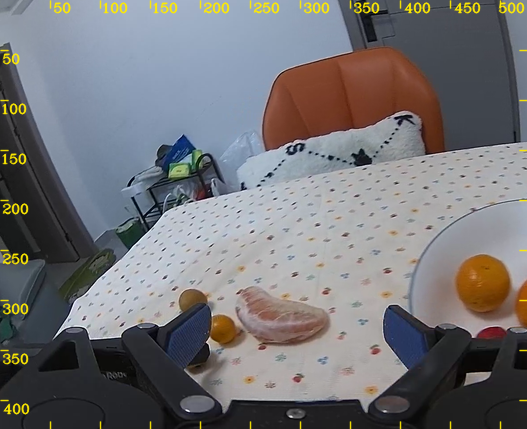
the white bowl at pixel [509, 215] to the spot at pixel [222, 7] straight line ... 6.3 ft
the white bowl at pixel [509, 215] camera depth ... 0.7 ft
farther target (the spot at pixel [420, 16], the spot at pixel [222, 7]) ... the spot at pixel [222, 7]
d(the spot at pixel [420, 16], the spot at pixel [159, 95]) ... 5.4 ft
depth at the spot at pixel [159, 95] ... 6.6 ft
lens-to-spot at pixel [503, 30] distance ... 4.0 ft
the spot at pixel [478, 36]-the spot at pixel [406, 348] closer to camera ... the spot at pixel [406, 348]
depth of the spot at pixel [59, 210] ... 8.2 ft
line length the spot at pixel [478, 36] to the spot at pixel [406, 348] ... 6.2 ft
